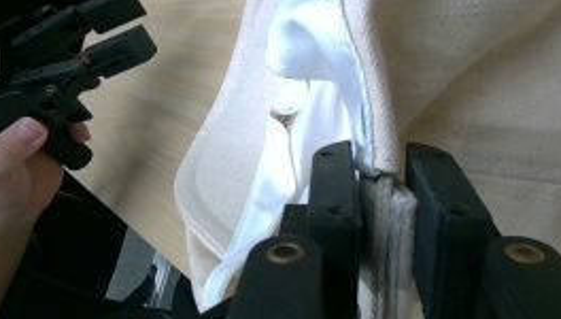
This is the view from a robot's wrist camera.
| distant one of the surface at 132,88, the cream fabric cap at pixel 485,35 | surface at 132,88 |
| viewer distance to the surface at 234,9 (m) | 0.349 |
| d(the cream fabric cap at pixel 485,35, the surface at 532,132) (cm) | 4.1 |
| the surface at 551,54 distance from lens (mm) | 126 |
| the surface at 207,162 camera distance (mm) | 316 |
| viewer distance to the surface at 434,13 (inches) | 3.9 |
